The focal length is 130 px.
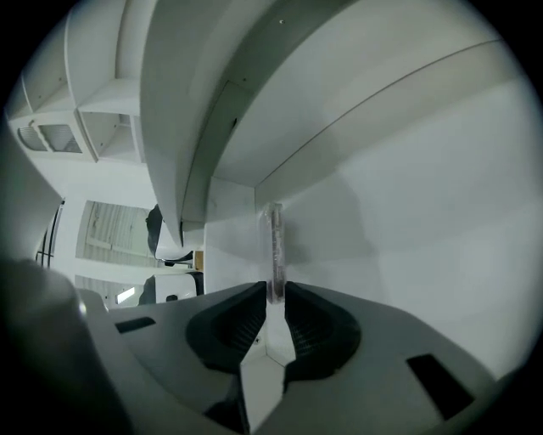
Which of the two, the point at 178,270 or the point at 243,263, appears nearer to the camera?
the point at 243,263

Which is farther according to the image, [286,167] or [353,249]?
[286,167]

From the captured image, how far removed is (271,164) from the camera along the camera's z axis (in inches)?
7.12

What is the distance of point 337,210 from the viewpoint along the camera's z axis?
10.5 cm

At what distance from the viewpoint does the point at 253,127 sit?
0.400 feet

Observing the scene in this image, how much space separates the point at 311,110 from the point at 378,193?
101 millimetres

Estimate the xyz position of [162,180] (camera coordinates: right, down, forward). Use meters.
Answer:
(-0.065, -0.022, 0.061)

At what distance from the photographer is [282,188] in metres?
0.17

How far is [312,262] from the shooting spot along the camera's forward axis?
0.386ft

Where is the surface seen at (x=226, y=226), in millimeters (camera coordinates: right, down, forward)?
(-66, 13, 181)

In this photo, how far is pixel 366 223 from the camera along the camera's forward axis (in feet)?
0.27

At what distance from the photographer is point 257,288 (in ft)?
0.32

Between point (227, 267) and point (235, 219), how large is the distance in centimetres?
7.1

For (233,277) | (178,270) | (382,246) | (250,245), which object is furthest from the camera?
(178,270)

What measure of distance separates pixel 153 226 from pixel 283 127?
1.18 metres

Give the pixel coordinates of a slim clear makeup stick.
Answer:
(276,241)

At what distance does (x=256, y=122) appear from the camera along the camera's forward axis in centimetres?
11.6

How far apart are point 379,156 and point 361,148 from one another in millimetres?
18
